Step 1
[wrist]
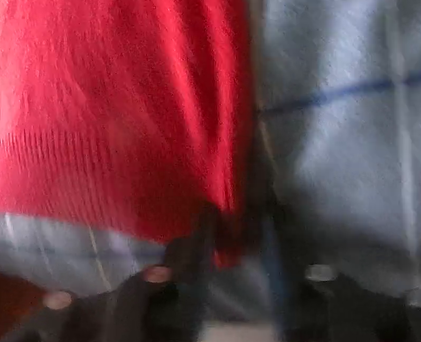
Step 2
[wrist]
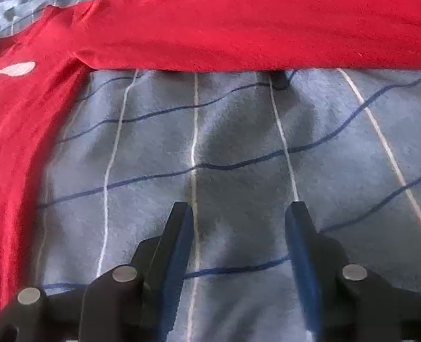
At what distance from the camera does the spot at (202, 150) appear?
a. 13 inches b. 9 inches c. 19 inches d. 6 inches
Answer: d
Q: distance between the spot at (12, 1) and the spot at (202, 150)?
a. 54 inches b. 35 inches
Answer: b
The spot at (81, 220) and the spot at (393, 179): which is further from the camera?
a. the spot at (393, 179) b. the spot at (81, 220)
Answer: b
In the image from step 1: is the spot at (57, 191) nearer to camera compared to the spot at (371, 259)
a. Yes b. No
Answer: b
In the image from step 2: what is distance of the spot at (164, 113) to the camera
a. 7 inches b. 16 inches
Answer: a
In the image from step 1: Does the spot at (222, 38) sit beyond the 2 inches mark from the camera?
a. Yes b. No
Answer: a
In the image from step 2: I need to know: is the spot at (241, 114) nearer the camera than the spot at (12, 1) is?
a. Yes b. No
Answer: a
